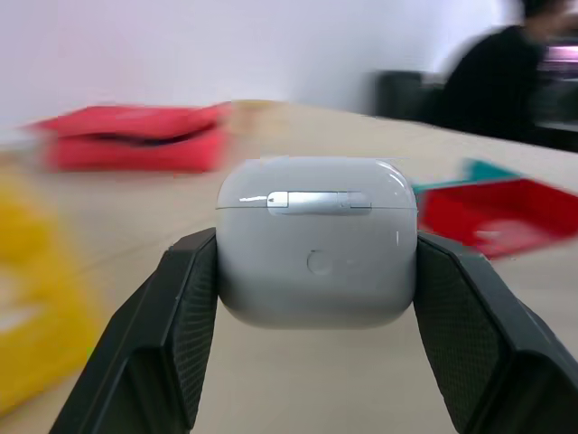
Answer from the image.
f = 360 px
Depth estimate for the white case at (316, 239), please. Use mm. Number only.

85

What's the range from the camera to point (397, 267)? Use mm. Number only.

85

Say the depth of point (365, 293). Use mm. Number only.

85

